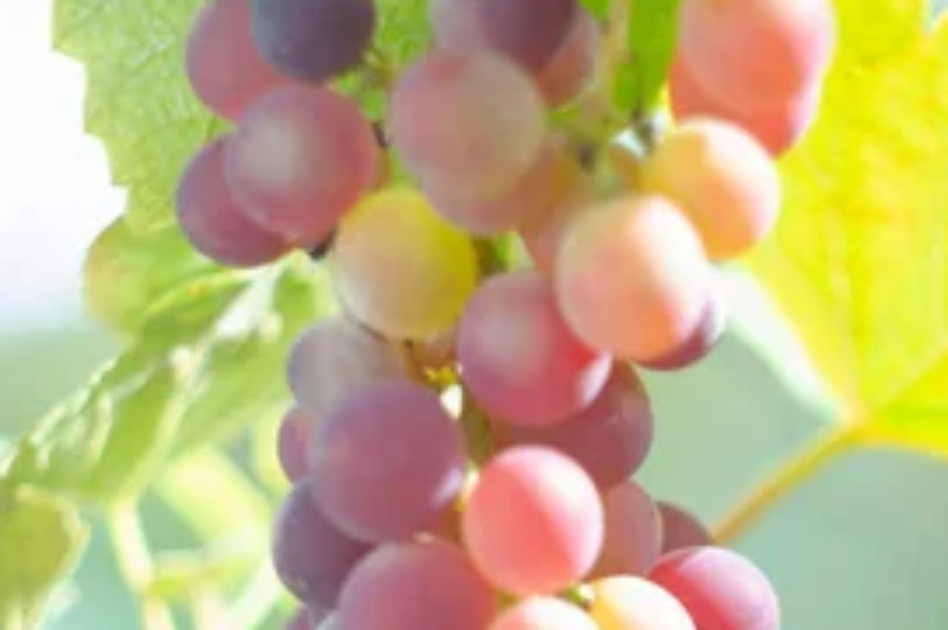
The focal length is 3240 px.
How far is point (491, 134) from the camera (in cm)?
26.2
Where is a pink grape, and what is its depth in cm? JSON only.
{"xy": [634, 278], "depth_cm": 26.1}
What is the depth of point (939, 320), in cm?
35.4
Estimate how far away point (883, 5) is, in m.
0.32
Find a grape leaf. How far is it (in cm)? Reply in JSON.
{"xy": [173, 386], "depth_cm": 38.6}
